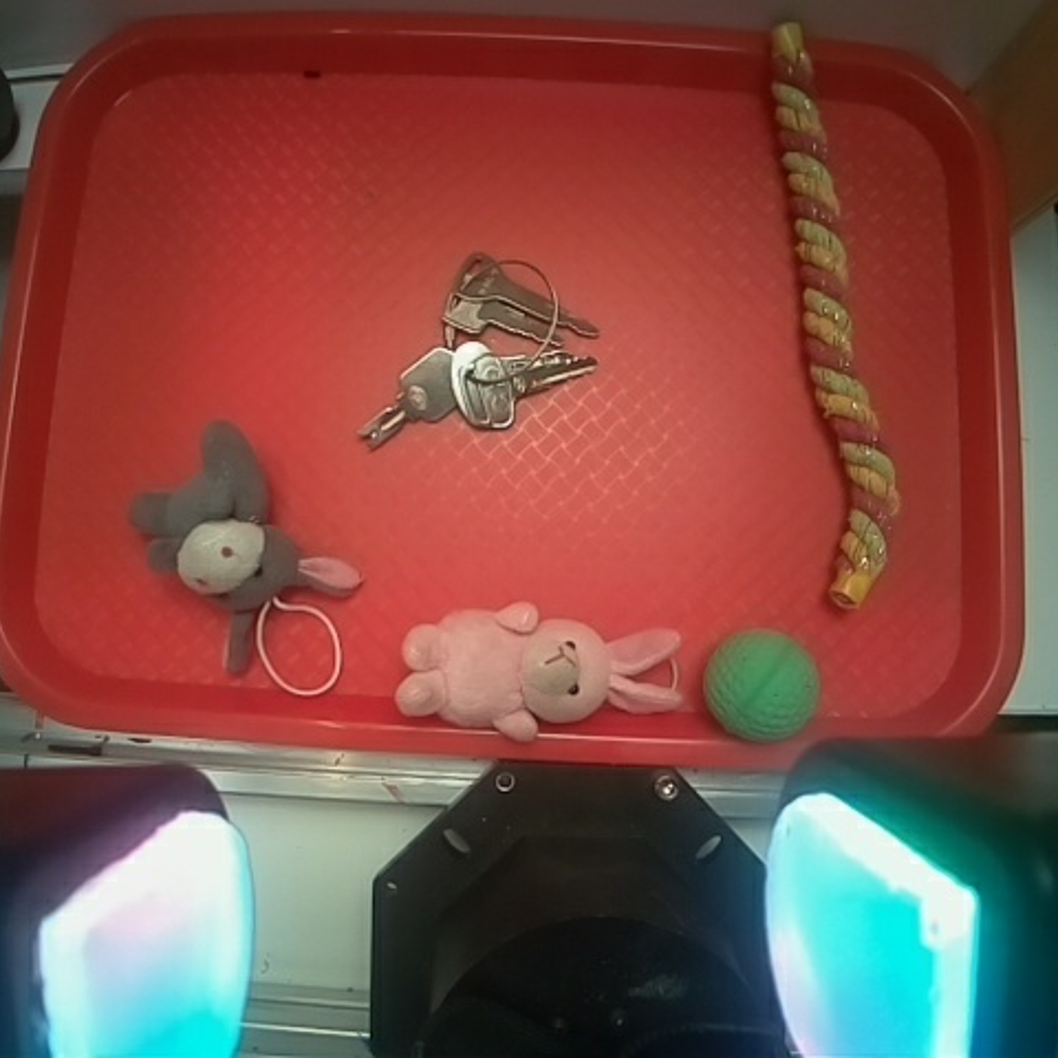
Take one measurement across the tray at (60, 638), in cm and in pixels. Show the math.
Actual size ≈ 42.2 cm
Edges: (1, 364), (1007, 412)
Apparent size = sqrt((1007 - 1)^2 + (412 - 364)^2) = 1007 px
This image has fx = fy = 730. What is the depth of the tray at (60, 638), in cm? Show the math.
Depth = focal length * actual size / apparent size = 730 * 42.2 / 1007 = 30.6 cm
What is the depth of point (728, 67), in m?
0.306
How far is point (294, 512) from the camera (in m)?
0.300
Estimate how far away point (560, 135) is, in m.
0.314
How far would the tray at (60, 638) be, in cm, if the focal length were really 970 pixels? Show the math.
Depth = focal length * actual size / apparent size = 970 * 42.2 / 1007 = 40.6 cm
